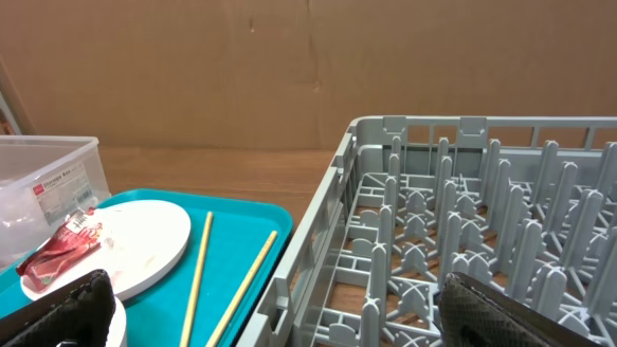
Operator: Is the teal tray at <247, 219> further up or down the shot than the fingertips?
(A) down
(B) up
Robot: B
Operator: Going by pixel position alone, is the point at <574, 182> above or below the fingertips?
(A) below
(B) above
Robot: B
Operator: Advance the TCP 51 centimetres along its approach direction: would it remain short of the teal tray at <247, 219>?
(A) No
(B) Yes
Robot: A
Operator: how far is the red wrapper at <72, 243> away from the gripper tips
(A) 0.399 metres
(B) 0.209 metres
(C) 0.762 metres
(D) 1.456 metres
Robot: A
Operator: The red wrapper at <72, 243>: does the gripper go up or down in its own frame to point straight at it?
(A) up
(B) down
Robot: B
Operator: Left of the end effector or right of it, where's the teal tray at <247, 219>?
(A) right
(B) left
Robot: B
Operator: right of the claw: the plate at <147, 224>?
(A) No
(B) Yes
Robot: A
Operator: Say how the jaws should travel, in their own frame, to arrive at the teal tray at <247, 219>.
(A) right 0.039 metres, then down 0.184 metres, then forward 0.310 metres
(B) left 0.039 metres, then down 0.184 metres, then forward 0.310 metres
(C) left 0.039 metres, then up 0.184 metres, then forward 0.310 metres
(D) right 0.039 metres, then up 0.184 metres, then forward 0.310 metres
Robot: B
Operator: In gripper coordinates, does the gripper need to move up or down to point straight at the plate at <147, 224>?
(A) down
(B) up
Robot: A
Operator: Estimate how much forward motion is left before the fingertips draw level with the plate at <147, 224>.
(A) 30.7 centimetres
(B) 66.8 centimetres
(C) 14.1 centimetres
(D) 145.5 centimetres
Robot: A
